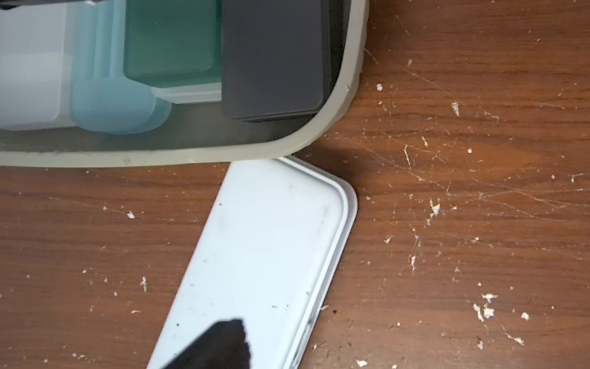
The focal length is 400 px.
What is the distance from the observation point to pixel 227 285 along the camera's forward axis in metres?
0.29

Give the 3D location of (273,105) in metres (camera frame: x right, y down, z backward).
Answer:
(-0.012, -0.047, -0.258)

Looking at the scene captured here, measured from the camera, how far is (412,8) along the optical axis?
0.891 feet

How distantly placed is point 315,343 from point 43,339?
222 millimetres

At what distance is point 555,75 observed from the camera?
0.759 ft

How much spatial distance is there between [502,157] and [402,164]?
0.07 m

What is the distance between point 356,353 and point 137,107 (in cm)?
23.0

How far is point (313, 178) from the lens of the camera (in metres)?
0.27

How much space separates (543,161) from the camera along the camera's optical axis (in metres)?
0.24

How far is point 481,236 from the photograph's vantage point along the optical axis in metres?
0.25

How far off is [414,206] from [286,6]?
153mm

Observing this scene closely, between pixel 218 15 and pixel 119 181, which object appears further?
pixel 119 181

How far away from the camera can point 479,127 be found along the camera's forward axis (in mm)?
253

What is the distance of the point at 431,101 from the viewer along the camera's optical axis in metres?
0.27

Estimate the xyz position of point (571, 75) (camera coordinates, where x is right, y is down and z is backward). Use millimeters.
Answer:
(186, -67, -227)

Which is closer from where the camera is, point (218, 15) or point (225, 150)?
point (225, 150)

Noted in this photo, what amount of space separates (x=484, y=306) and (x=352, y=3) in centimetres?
20.0

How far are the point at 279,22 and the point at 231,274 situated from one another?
157 millimetres

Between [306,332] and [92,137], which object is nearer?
[306,332]

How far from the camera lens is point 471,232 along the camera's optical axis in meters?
0.26

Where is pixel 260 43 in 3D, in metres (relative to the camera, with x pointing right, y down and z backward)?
(-0.021, -0.086, -0.263)
